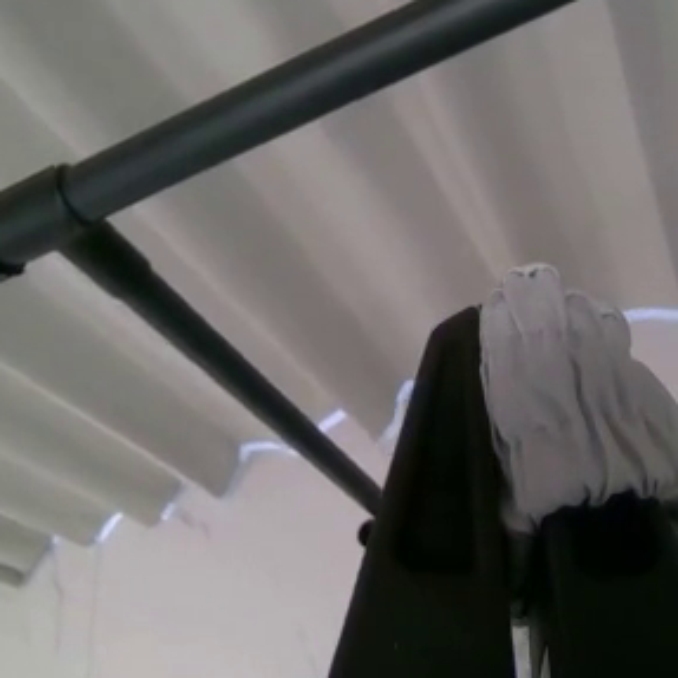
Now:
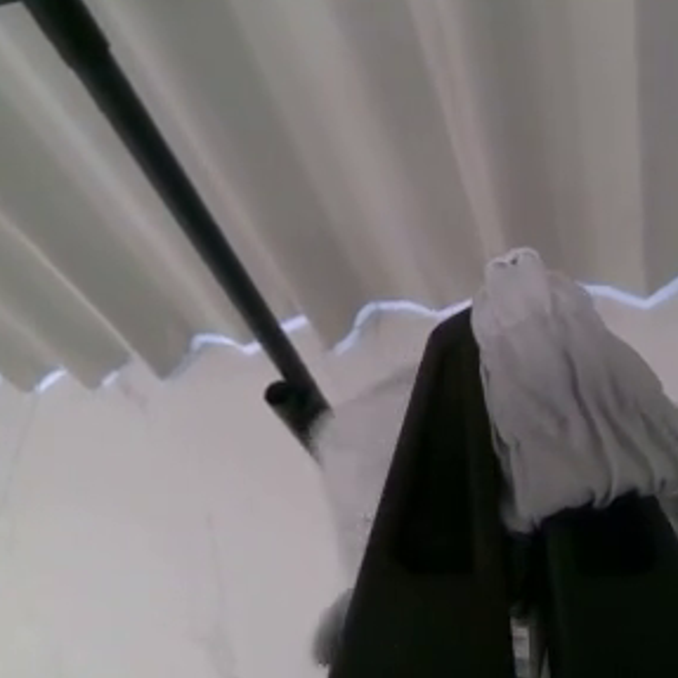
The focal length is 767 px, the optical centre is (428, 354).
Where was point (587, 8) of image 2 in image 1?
[565, 48]
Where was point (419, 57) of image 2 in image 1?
[408, 135]
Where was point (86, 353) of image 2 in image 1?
[141, 491]
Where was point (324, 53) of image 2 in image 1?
[314, 154]
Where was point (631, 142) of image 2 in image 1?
[637, 164]
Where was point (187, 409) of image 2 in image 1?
[251, 525]
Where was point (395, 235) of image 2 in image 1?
[419, 307]
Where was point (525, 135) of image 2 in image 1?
[529, 183]
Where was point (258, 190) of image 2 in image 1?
[276, 298]
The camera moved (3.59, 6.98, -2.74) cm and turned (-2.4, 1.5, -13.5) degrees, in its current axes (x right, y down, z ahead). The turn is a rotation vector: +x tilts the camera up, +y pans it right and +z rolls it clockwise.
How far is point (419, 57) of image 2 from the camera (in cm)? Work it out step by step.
Same point in image 1: (408, 135)
Lens distortion: small
Corrected for the turn = (408, 135) rotated by (2.4, -1.5, 13.5) degrees = (444, 99)
Disparity in y = 99 - 57 = 42 px
Pixels from centre = 99 - 354 = -255 px
Depth = (focal length * move down - pixels from centre * move ahead) / disparity = (767 * 6.98 - (-255) * (-2.74)) / 42 = (5353.66 - 698.7) / 42 = 4654.96 / 42 = 110.8 cm
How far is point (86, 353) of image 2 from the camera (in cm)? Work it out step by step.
Same point in image 1: (141, 491)
Lens distortion: small
Corrected for the turn = (141, 491) rotated by (2.4, -1.5, 13.5) degrees = (99, 386)
Disparity in y = 386 - 353 = 33 px
Pixels from centre = 386 - 354 = 32 px
Depth = (focal length * move down - pixels from centre * move ahead) / disparity = (767 * 6.98 - 32 * (-2.74)) / 33 = (5353.66 - (-87.68)) / 33 = 5441.34 / 33 = 164.9 cm
